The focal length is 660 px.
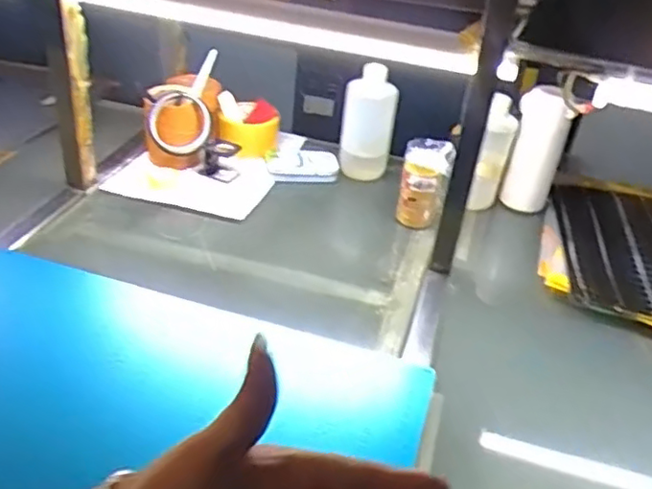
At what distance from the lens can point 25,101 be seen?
1.031 meters

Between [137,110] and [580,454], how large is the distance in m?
0.874

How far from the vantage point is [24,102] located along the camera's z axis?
3.378 ft

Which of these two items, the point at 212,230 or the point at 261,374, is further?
the point at 212,230

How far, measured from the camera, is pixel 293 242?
90.2cm

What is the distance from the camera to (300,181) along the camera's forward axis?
3.169 feet

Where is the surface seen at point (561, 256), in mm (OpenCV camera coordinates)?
(311, 16, 869)

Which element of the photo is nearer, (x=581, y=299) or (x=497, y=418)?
(x=581, y=299)

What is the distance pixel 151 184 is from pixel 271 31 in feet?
0.903

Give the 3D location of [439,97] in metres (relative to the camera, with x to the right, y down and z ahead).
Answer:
(0.165, -0.213, 0.952)

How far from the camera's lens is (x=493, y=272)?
1067mm

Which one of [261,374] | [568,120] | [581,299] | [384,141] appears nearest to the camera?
[261,374]

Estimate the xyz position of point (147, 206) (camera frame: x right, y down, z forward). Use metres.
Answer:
(-0.241, -0.051, 0.884)

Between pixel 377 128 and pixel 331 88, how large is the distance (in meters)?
0.821

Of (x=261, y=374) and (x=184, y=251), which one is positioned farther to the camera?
(x=184, y=251)

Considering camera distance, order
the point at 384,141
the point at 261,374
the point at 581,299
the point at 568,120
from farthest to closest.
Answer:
1. the point at 384,141
2. the point at 568,120
3. the point at 581,299
4. the point at 261,374

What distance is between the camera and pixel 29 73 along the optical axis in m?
1.085

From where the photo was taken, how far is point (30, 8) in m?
0.846

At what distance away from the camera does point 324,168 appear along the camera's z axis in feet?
3.191

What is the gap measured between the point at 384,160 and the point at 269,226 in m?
0.228

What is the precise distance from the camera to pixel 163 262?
2.532 feet

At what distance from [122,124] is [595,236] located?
0.797 metres

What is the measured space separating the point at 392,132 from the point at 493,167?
0.559 feet
